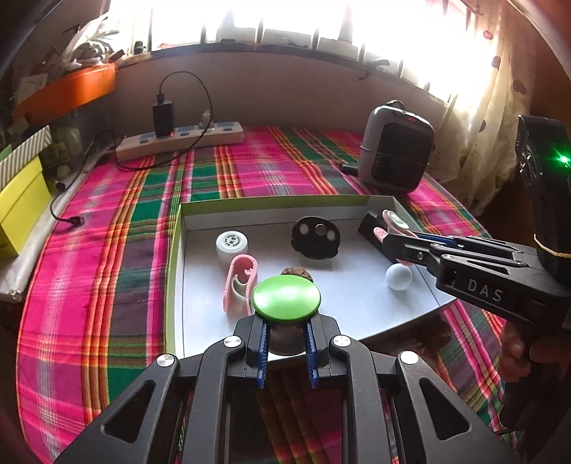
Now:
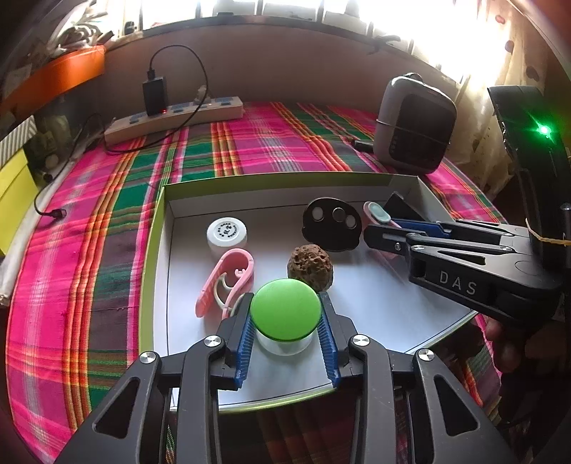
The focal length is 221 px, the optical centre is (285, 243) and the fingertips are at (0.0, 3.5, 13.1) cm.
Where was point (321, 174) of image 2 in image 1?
[310, 197]
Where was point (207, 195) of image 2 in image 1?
[215, 212]
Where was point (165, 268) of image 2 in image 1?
[181, 270]
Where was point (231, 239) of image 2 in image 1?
[235, 248]
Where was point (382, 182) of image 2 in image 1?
[361, 203]
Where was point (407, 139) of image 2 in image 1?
[387, 162]
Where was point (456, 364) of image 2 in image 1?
[425, 353]
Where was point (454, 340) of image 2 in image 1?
[419, 329]
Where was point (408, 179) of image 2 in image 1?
[385, 199]
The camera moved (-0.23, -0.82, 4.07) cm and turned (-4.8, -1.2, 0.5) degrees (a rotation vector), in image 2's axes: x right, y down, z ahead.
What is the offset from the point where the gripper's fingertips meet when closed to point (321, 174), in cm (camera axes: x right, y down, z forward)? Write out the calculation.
Match in image 1: (310, 197)
Lens distortion: small
With the camera's turn undone = (310, 197) rotated by (4.8, 1.2, -0.5) degrees = (315, 177)
Shift in x = 315 - 321 = -6 px, too small to triangulate
Depth ~ 17.1 cm
Right of the camera ~ 2.9 cm
Down from the camera ~ -5.6 cm
Offset = (right, down, depth) - fingertips = (2.9, -5.6, 17.1) - (0.0, 3.5, 13.1) = (2.9, -9.1, 4.0) cm
Between the fingers? no
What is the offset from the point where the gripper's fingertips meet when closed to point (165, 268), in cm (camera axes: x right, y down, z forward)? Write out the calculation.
Match in image 1: (181, 270)
Lens distortion: too large to triangulate
Depth ~ 13.2 cm
Right of the camera ~ -8.0 cm
Down from the camera ~ 1.7 cm
Offset = (right, down, depth) - fingertips = (-8.0, 1.7, 13.2) - (0.0, 3.5, 13.1) = (-8.0, -1.8, 0.1) cm
Between the fingers? no
